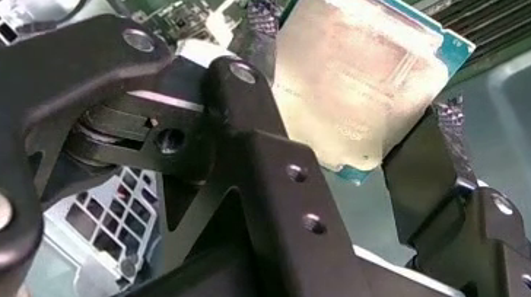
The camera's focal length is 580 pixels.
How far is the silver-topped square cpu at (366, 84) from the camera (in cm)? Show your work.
Physical size ~ 4.3 cm
Opposite edges: (277, 30), (419, 117)
Apparent size = sqrt((419 - 277)**2 + (117 - 30)**2) = 167 px
Distance from the camera = focal length * physical size / apparent size = 580 * 4.3 / 167 = 14.9 cm
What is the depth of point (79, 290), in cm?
32.6
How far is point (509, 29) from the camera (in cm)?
31.3
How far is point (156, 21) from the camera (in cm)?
32.2
